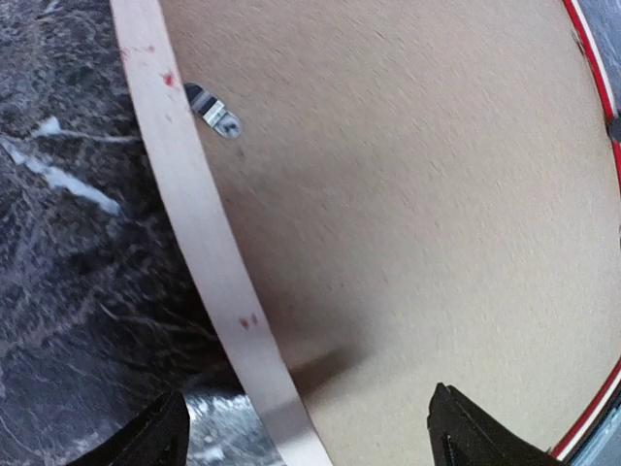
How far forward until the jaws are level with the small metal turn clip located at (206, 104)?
47 mm.
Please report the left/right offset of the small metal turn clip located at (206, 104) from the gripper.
Left 34 mm.
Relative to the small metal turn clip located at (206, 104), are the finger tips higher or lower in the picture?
Lower.
